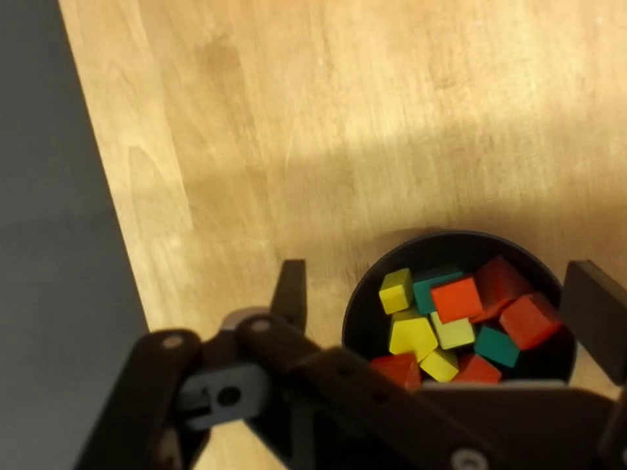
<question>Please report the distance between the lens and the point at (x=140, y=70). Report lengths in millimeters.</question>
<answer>Around 431 millimeters.</answer>
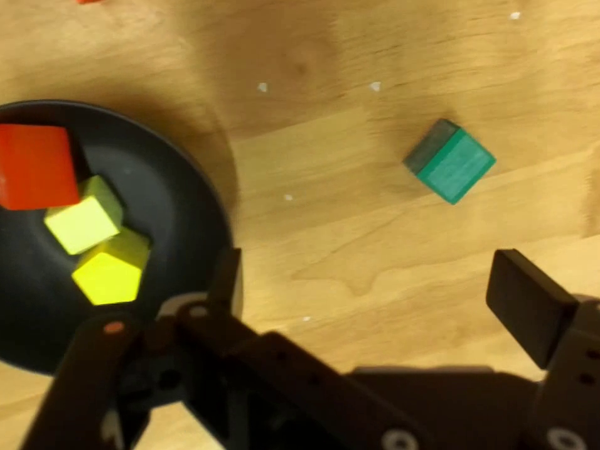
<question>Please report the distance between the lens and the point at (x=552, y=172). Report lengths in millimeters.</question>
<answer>Around 345 millimeters.</answer>
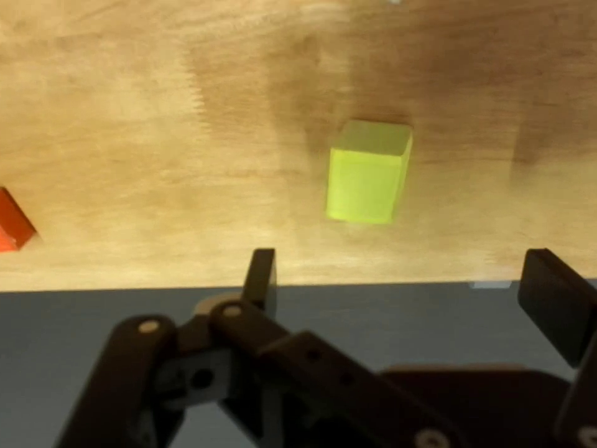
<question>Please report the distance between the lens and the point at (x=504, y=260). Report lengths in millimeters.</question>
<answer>Around 239 millimeters.</answer>
